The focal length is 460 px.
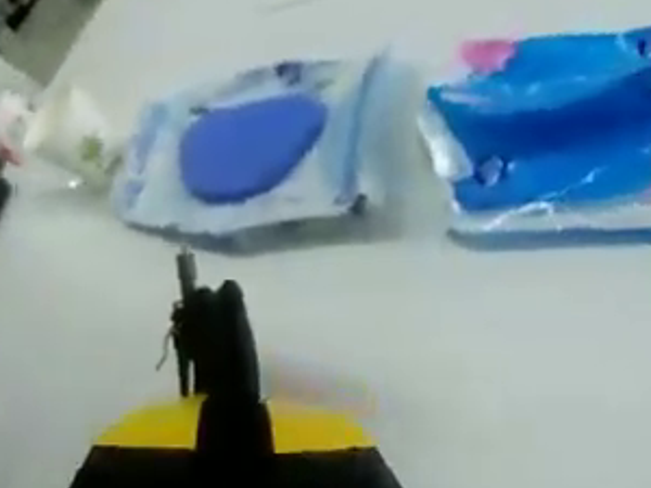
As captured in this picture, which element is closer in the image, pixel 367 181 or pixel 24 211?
pixel 367 181

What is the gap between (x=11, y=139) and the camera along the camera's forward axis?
1.070 ft

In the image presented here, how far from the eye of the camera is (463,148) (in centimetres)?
18.5

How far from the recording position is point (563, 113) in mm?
158

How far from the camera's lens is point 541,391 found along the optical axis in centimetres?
15.2

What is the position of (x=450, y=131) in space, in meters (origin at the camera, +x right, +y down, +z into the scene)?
(0.053, -0.045, 0.183)

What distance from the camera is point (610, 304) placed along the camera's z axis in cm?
15.1

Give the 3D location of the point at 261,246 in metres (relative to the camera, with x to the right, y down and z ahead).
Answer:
(-0.034, 0.001, 0.247)

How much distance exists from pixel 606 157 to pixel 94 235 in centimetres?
35.2

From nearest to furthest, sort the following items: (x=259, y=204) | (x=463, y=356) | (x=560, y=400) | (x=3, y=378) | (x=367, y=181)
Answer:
(x=560, y=400)
(x=463, y=356)
(x=367, y=181)
(x=259, y=204)
(x=3, y=378)

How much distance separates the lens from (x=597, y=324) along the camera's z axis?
0.494 feet

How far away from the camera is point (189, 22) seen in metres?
0.416

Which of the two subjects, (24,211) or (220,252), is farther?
(24,211)

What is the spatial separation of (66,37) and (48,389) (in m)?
4.270

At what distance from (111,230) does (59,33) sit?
14.471 ft

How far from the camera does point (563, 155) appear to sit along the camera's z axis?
0.169m

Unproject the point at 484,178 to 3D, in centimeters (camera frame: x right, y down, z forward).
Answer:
(6.8, -2.6, 18.5)

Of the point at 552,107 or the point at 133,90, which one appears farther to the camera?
the point at 133,90

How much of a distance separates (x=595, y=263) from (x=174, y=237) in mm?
241

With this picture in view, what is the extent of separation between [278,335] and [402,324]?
0.062m

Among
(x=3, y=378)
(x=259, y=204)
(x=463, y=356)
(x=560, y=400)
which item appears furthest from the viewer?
(x=3, y=378)

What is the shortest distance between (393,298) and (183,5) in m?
0.425

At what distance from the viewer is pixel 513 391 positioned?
158 mm
